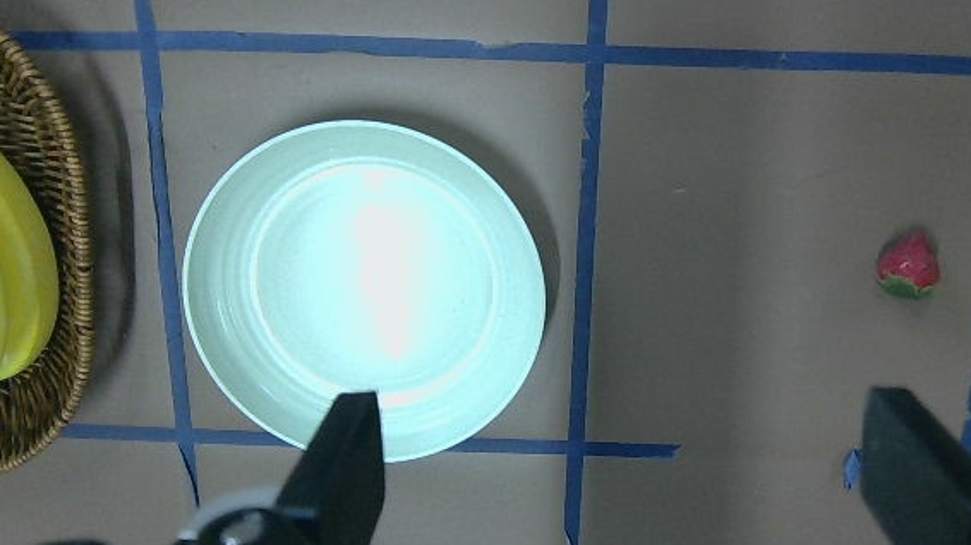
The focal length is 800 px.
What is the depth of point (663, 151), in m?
0.441
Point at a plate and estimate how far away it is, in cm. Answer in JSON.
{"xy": [362, 292], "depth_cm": 45.7}
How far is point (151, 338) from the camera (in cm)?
47.2
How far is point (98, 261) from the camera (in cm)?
45.9
